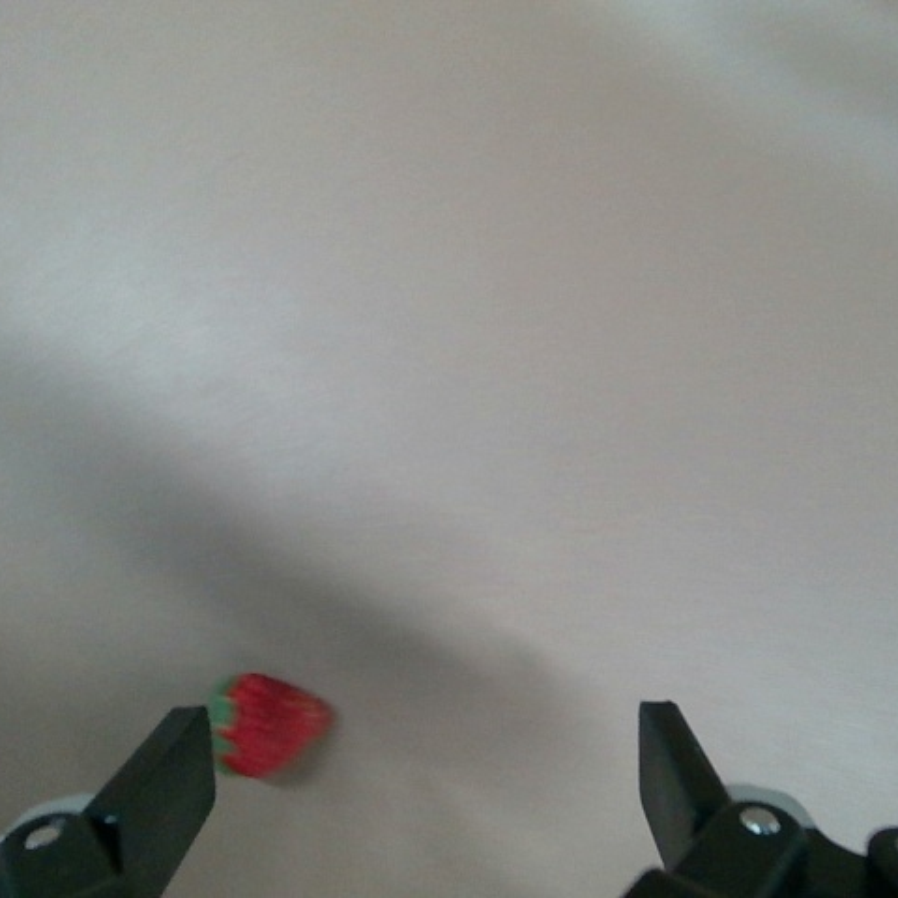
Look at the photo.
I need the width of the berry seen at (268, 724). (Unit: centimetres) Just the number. 3.6
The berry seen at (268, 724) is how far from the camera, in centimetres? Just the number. 23.4
